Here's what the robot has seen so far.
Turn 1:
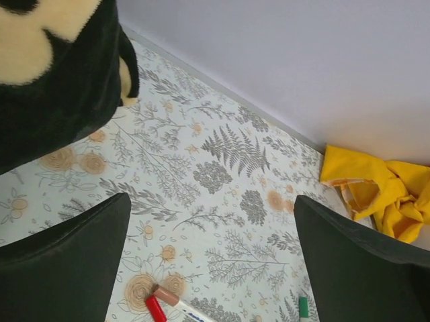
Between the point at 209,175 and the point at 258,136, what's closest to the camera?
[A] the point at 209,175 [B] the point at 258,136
A
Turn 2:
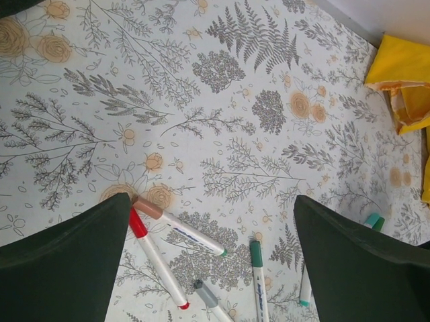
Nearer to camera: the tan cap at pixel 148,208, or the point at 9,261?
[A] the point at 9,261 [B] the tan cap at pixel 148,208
A
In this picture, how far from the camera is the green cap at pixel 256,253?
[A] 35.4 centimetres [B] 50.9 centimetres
A
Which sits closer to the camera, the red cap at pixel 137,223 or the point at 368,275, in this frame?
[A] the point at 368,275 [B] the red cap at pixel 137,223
A
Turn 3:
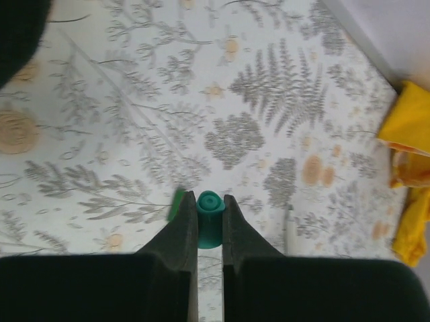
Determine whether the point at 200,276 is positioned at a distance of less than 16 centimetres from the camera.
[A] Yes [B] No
B
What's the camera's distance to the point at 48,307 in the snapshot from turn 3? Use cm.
3.0 centimetres.
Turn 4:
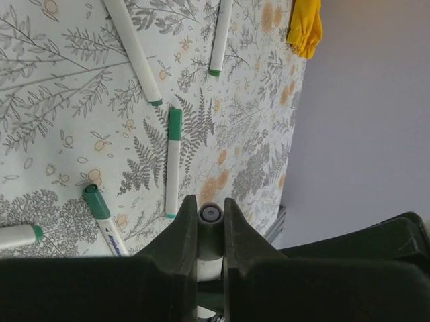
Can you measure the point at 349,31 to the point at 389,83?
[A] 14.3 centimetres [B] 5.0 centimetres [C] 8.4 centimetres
A
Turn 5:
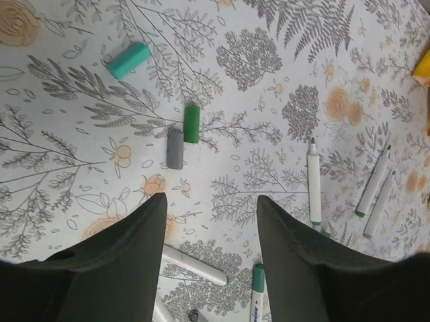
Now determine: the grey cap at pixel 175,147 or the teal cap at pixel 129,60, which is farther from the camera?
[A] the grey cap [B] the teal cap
A
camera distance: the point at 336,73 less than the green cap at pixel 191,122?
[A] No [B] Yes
A
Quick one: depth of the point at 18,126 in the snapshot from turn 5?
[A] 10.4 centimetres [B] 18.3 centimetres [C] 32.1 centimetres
B
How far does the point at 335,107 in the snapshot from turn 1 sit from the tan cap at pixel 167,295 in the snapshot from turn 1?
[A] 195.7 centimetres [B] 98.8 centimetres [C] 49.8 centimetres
C
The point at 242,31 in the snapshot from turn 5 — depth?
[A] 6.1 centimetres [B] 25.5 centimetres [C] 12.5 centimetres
B
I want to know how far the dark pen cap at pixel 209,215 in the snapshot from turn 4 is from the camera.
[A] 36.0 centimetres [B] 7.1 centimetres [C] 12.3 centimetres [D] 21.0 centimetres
C
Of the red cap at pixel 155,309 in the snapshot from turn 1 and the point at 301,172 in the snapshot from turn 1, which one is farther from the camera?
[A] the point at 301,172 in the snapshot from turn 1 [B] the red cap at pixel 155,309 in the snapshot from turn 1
A
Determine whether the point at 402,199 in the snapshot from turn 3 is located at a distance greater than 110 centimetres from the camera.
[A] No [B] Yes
A
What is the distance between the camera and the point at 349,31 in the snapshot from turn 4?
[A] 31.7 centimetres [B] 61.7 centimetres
B
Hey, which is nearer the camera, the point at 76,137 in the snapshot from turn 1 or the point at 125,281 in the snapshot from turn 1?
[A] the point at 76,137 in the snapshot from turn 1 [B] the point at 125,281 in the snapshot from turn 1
A
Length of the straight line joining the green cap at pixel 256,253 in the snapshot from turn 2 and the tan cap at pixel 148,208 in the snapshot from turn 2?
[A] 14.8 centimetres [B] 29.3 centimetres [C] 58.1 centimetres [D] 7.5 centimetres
A
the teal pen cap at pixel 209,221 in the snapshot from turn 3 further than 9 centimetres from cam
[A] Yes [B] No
A
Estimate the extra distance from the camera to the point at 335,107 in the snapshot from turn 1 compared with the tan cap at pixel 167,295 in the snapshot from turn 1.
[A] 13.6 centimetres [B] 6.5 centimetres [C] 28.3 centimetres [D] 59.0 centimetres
C
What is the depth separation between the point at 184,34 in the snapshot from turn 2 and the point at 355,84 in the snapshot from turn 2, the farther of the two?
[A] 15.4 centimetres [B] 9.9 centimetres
A
